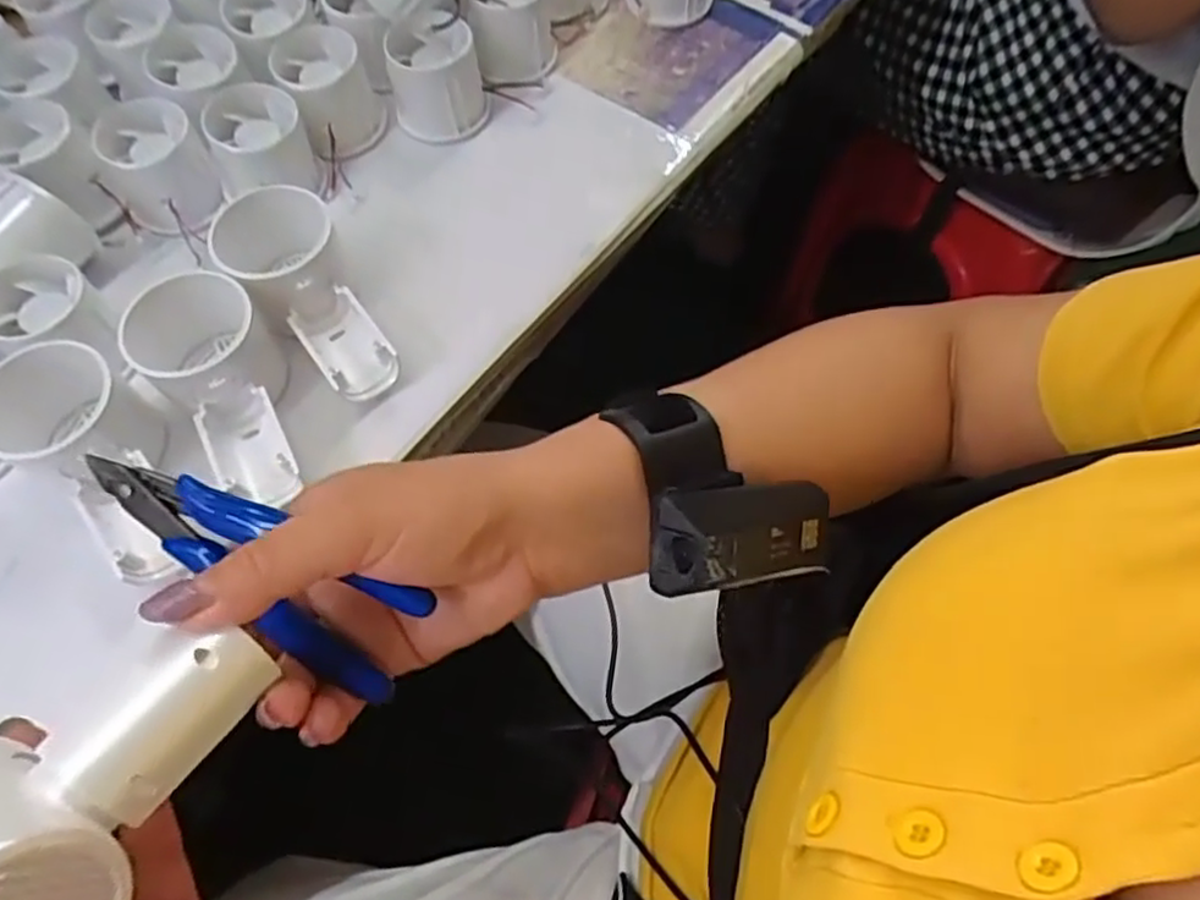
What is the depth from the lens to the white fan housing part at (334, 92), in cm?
46.9
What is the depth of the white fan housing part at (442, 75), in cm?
46.8
